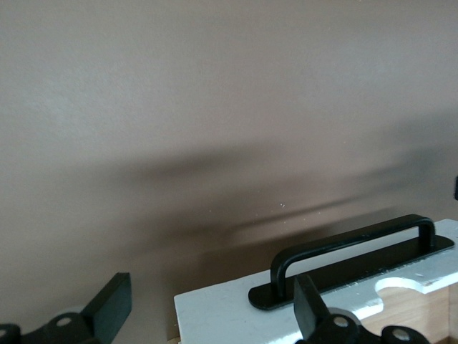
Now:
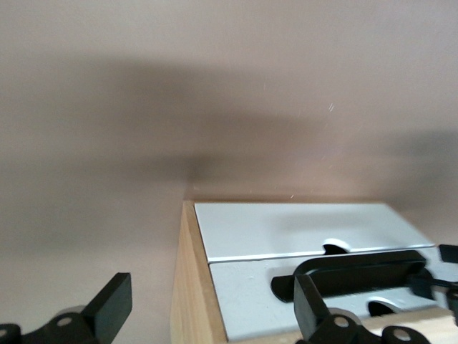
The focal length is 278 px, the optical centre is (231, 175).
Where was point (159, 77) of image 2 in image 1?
[110, 243]
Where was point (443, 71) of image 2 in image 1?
[372, 144]
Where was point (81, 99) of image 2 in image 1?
[42, 286]
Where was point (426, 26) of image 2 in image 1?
[336, 120]
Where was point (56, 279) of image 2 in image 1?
out of view
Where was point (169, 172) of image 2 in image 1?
[145, 322]
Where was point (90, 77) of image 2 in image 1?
[47, 264]
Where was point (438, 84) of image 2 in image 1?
[374, 155]
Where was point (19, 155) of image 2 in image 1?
out of view
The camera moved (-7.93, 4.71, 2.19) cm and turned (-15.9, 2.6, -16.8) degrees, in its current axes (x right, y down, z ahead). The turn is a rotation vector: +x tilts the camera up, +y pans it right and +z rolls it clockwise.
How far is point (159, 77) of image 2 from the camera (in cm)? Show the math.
Same point in image 1: (110, 243)
Lens distortion: small
Without the rotation = (110, 243) rotated by (15.9, -2.6, 16.8) degrees = (93, 126)
Shift in x = 93 − 159 = -66 px
Pixels from centre = 93 − 231 = -138 px
Depth = (focal length × move right − pixels from centre × move ahead) ÷ shift = (278 × (-7.93) − (-138) × 2.19) ÷ (-66) = (-2204.54 − (-302.22)) ÷ (-66) = -1902.32 ÷ (-66) = 28.8 cm
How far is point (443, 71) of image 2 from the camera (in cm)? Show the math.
Same point in image 1: (372, 144)
Lens distortion: small
Without the rotation = (372, 144) rotated by (15.9, -2.6, 16.8) degrees = (378, 107)
Shift in x = 378 − 443 = -65 px
Pixels from centre = 378 − 231 = 147 px
Depth = (focal length × move right − pixels from centre × move ahead) ÷ shift = (278 × (-7.93) − 147 × 2.19) ÷ (-65) = (-2204.54 − 321.93) ÷ (-65) = -2526.47 ÷ (-65) = 38.9 cm
